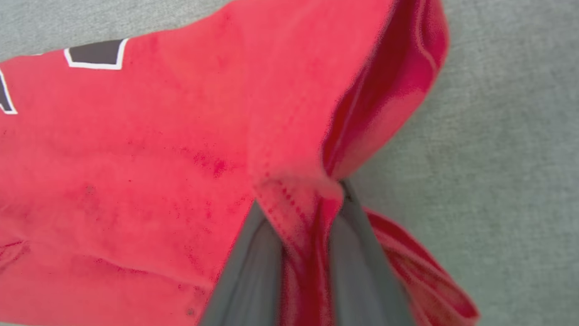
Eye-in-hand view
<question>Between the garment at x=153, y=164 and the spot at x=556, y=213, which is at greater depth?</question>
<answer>garment at x=153, y=164</answer>
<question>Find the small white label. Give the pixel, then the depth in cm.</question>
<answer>not in frame</answer>
